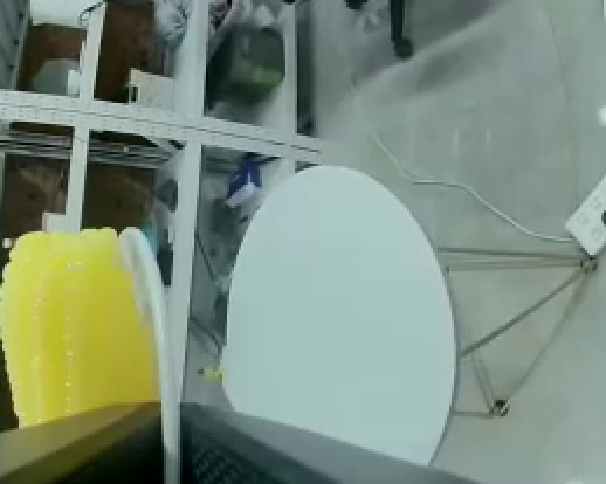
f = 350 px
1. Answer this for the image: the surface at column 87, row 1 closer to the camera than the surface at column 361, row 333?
Nope.
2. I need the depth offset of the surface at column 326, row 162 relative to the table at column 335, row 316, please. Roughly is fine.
Around 3 ft deeper.
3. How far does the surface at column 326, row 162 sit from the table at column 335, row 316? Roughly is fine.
Approximately 4 ft.
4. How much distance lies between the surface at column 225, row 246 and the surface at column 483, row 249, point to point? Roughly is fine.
I get 3 ft.
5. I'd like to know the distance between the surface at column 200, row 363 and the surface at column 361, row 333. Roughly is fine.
It's about 5 ft.
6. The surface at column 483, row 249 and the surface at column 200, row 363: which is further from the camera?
The surface at column 200, row 363, by depth.
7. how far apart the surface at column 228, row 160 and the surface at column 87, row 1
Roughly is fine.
My estimate is 3 ft.
